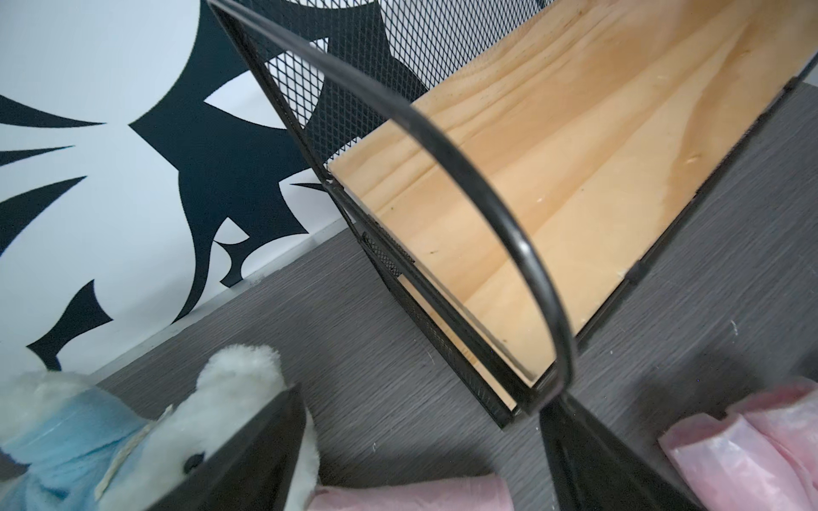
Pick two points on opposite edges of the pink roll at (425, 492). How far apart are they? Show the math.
Physical span: about 13.3 cm
Endpoints: (315, 492), (509, 492)
Span in the image = 509 - 315 = 194 px
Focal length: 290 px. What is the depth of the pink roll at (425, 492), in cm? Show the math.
Depth = focal length * physical span / span in the image = 290 * 13.3 / 194 = 19.9 cm
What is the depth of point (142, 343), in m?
0.340
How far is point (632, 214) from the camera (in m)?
0.125
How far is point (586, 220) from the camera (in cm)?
12.7
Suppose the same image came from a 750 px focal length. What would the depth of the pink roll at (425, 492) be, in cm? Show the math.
Depth = focal length * physical span / span in the image = 750 * 13.3 / 194 = 51.4 cm
